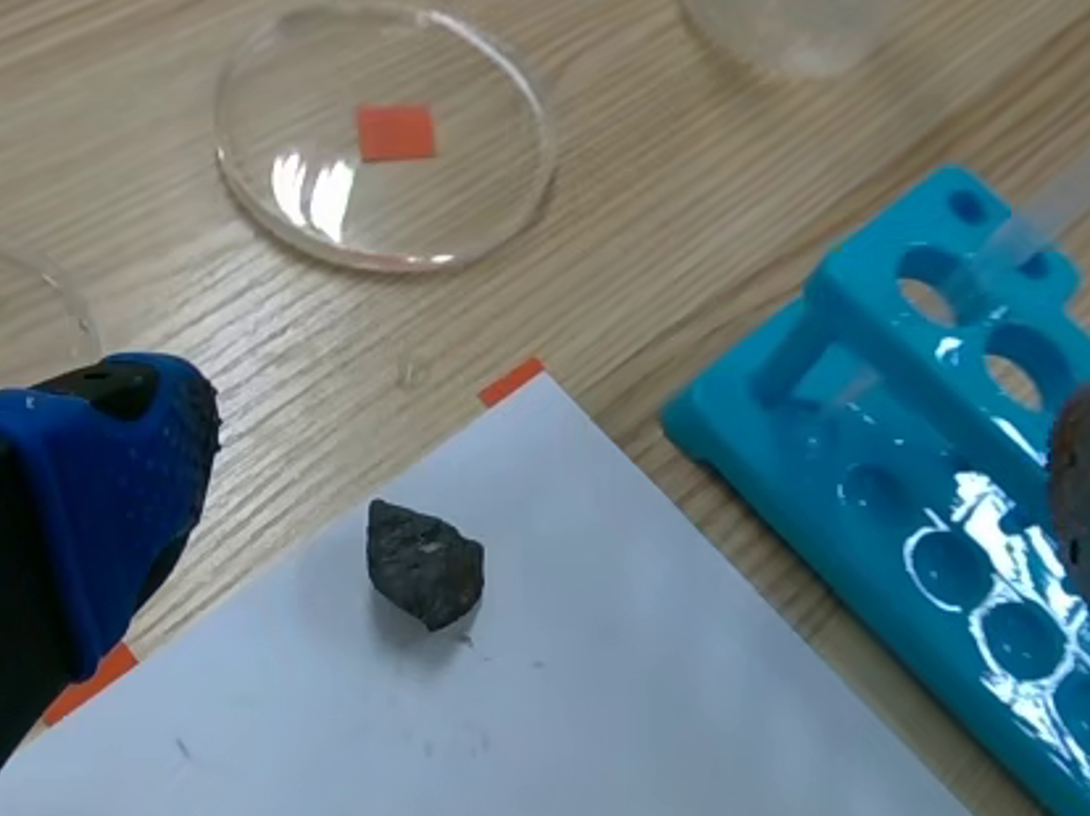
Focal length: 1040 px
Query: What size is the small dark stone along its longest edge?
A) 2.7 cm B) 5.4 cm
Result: A
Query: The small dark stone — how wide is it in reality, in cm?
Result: 1.9 cm.
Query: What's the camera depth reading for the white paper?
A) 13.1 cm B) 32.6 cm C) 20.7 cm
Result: C
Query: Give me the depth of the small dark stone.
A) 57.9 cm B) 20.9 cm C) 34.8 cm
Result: B
